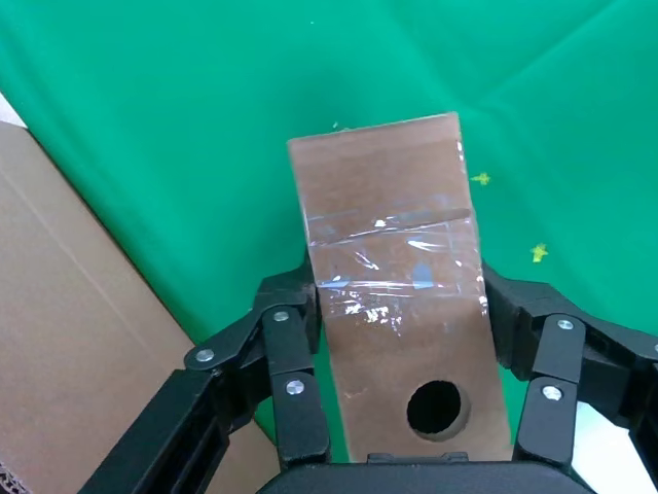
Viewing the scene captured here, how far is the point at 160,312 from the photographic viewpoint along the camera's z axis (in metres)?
0.355

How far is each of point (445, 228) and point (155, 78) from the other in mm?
302

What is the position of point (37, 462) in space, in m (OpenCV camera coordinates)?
(-0.114, 0.085, 0.183)

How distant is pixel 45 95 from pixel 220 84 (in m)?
0.132

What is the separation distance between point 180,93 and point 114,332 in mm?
188

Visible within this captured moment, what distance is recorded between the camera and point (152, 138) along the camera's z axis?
0.360 m

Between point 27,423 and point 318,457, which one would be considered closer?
point 318,457

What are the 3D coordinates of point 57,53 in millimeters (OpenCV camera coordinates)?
(-205, -147, 354)

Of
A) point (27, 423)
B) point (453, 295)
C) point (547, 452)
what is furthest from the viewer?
point (27, 423)

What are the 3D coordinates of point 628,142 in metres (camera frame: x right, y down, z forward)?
(0.252, -0.088, 0.356)

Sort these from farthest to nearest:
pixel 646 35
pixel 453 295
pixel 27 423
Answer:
pixel 646 35, pixel 27 423, pixel 453 295

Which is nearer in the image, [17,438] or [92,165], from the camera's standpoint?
[17,438]

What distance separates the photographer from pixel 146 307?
342 mm

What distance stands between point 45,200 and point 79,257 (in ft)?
0.162

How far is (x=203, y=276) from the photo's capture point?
37.1 centimetres

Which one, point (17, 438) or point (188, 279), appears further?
point (188, 279)

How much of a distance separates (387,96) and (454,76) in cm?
5.7

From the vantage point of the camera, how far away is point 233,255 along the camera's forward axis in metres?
0.370

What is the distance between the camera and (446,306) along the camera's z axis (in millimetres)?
138

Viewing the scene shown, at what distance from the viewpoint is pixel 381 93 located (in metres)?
0.359

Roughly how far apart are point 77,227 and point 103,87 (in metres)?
0.112

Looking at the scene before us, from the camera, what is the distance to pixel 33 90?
35.7cm

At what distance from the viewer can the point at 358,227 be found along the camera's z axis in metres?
0.140
